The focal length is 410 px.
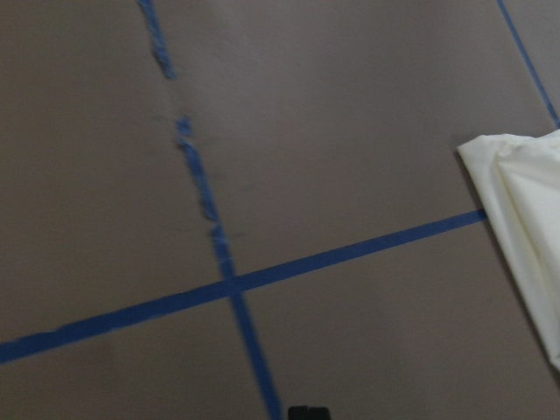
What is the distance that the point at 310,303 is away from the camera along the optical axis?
286 mm

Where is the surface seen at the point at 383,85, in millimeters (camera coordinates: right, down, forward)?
(96, -118, 377)

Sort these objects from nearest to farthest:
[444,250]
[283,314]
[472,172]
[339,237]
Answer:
1. [283,314]
2. [339,237]
3. [444,250]
4. [472,172]

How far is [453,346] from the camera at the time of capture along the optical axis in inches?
12.33

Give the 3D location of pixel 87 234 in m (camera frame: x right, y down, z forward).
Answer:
(-0.121, 0.014, 0.255)

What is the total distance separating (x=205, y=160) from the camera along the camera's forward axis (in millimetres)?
296

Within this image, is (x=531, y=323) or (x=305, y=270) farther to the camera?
(x=531, y=323)

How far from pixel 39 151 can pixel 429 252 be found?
29.5 centimetres

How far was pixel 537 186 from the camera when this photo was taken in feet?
1.297

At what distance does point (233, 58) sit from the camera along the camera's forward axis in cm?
33.3

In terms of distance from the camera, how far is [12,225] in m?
0.244

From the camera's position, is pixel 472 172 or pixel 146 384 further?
pixel 472 172

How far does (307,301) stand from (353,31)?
0.261 metres

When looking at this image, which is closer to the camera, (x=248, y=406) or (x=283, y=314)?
(x=248, y=406)

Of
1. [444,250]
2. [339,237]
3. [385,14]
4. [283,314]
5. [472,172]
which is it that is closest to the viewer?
[283,314]

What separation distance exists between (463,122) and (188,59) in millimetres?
263

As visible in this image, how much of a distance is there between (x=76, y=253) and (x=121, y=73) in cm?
13.5

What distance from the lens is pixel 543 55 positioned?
475mm

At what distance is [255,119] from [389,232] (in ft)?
0.459

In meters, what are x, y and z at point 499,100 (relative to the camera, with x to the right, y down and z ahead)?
(0.228, -0.117, 0.423)

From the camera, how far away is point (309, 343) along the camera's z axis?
27.7 centimetres

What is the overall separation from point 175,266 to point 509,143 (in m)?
0.344

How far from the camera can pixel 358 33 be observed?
0.389 metres
